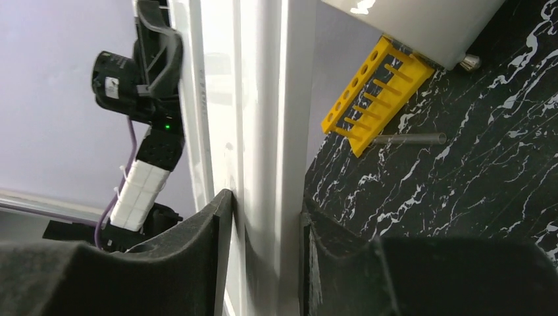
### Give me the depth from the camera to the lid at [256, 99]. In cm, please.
10.4

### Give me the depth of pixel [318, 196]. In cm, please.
77.4

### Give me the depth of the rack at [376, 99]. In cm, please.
60.9

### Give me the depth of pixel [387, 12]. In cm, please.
36.2

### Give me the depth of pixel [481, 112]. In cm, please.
41.7

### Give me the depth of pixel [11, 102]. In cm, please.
73.1

